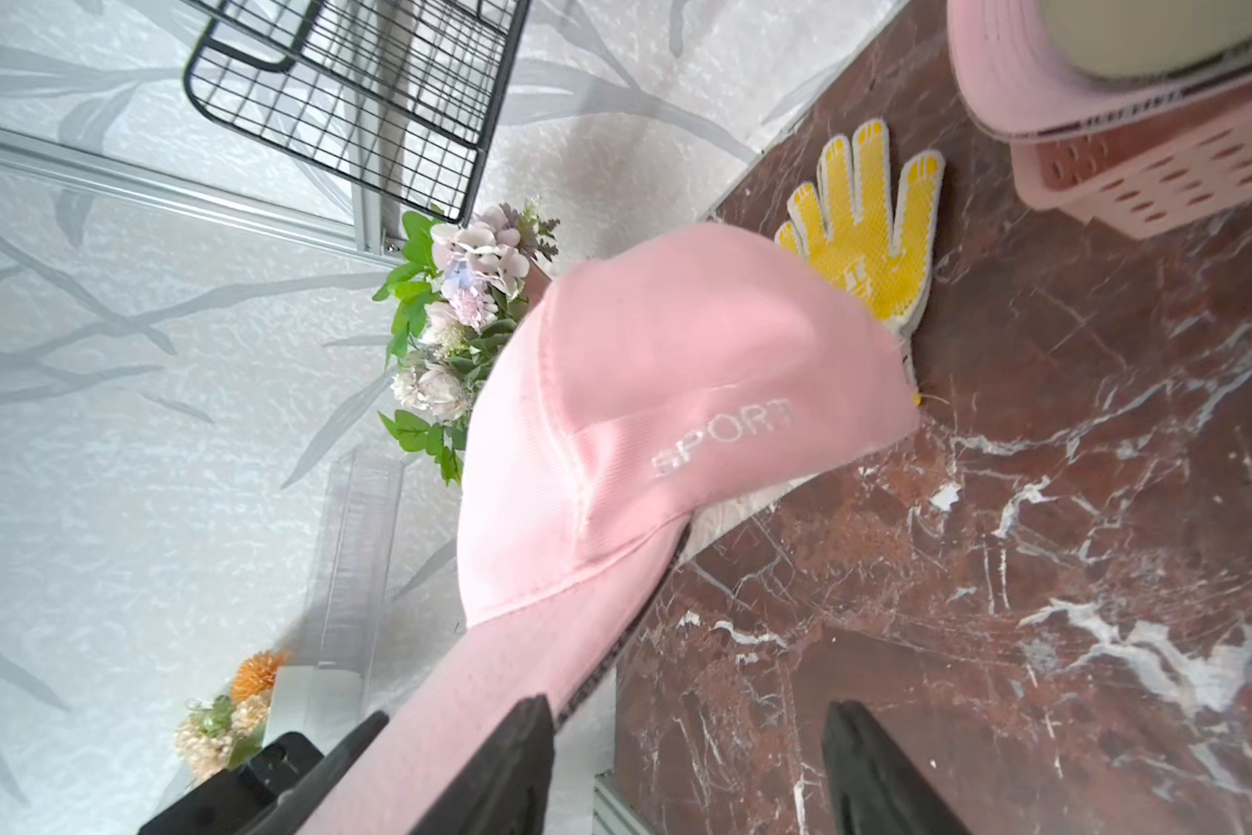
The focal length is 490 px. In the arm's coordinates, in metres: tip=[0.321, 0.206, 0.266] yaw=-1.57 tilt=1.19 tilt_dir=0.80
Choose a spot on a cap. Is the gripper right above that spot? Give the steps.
Cap: pixel (665, 390)
Where the gripper would land: (1199, 638)
Error right in the picture ~ -0.025 m
Error up in the picture ~ 0.071 m
Picture right, in the arm's axes = (cos(yaw), sin(yaw)) = (cos(-1.57), sin(-1.57)) = (0.001, -1.000)
Picture up, in the arm's axes = (-sin(yaw), cos(yaw)) = (1.000, 0.001)
Move = error right * picture right + error up * picture up = -0.025 * (0.001, -1.000) + 0.071 * (1.000, 0.001) = (0.071, 0.025) m
Target = tip + move = (0.321, 0.206) + (0.071, 0.025) = (0.392, 0.231) m
Length of the move = sqrt(0.071**2 + 0.025**2) = 0.075 m
Lined up (within 0.02 m)? 0.075 >= 0.02, so no
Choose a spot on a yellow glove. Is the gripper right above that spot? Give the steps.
Yellow glove: pixel (870, 223)
Where the gripper would land: (1199, 638)
Error right in the picture ~ -0.133 m
Error up in the picture ~ 0.272 m
Picture right, in the arm's axes = (cos(yaw), sin(yaw)) = (cos(-1.57), sin(-1.57)) = (0.001, -1.000)
Picture up, in the arm's axes = (-sin(yaw), cos(yaw)) = (1.000, 0.001)
Move = error right * picture right + error up * picture up = -0.133 * (0.001, -1.000) + 0.272 * (1.000, 0.001) = (0.272, 0.133) m
Target = tip + move = (0.321, 0.206) + (0.272, 0.133) = (0.593, 0.339) m
Length of the move = sqrt(0.272**2 + 0.133**2) = 0.303 m
Lined up (within 0.02 m)? 0.303 >= 0.02, so no
